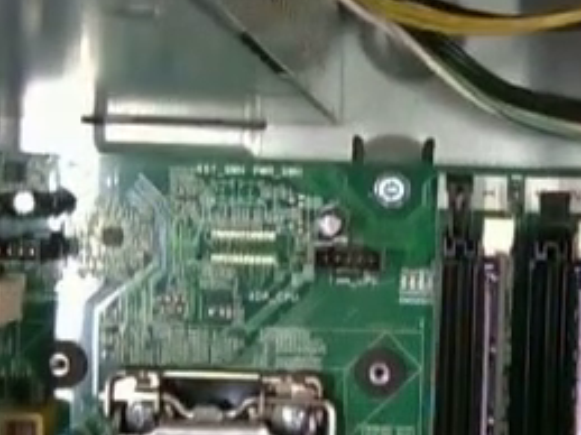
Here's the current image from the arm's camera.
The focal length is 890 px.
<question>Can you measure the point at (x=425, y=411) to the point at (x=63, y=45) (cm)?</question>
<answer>About 13.3 cm.</answer>
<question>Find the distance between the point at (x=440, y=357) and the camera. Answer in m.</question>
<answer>About 0.205 m.</answer>
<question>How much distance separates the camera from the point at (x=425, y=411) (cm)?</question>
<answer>About 21.0 cm.</answer>
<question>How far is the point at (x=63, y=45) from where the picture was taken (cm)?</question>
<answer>About 11.0 cm.</answer>
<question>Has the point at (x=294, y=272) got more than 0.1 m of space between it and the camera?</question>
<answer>Yep.</answer>
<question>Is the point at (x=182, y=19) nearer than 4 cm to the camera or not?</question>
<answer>Nope.</answer>
